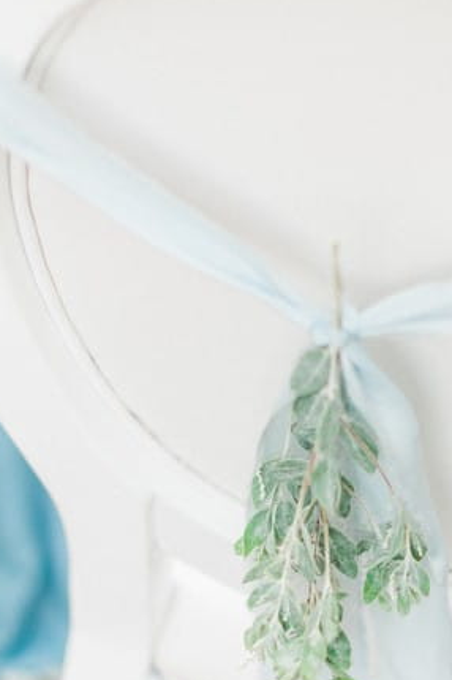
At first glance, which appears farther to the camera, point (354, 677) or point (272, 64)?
point (354, 677)

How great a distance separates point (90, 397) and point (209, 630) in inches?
7.1

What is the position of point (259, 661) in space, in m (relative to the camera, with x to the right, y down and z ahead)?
(0.02, 0.17, 0.95)

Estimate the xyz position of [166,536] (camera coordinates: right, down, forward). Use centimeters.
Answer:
(-3, 11, 97)

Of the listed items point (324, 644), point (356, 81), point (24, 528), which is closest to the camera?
point (356, 81)

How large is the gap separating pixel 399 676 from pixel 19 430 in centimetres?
24

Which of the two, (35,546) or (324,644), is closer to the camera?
(324,644)

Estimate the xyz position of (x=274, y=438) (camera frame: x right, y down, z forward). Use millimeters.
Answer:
(23, 47, 841)

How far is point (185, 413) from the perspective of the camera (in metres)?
0.91

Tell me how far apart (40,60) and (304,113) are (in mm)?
118

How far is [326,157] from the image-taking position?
74 cm

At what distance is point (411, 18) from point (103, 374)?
0.31m

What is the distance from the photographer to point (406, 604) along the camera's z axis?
2.74ft

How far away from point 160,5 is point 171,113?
0.05 metres

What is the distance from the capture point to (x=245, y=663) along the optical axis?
93 cm

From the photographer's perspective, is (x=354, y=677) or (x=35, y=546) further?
(x=35, y=546)

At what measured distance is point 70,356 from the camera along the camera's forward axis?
2.99ft

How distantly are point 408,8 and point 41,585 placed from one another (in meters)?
1.14

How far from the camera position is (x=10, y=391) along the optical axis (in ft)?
3.03

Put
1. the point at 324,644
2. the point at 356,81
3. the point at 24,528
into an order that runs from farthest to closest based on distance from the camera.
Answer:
the point at 24,528, the point at 324,644, the point at 356,81

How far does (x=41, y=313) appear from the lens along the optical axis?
2.92 feet

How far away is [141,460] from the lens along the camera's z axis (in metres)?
0.94

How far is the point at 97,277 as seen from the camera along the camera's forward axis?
0.86m
